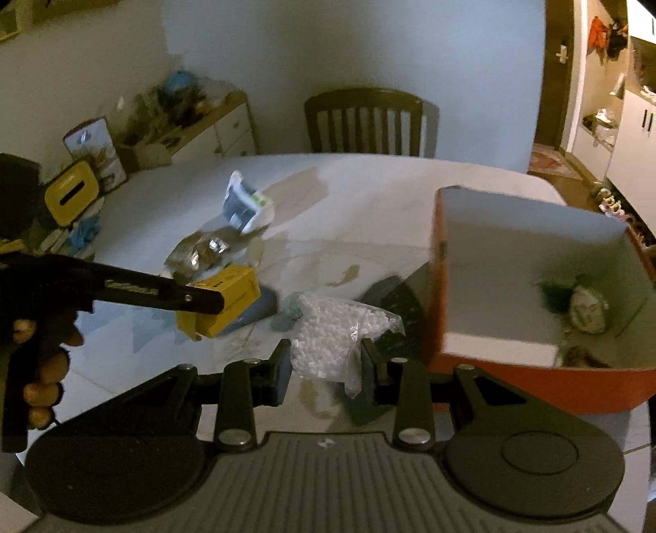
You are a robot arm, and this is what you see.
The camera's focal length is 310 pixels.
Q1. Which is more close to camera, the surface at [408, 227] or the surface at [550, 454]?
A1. The surface at [550, 454]

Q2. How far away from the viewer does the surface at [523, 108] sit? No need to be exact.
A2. 37 inches

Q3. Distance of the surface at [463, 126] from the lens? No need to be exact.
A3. 43 inches

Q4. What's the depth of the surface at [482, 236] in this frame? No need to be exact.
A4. 13 inches

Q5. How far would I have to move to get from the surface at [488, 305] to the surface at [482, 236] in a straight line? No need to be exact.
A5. 3 inches

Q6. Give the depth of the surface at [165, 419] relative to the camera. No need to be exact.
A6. 2 inches

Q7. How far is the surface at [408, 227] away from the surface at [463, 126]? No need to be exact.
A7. 38 inches

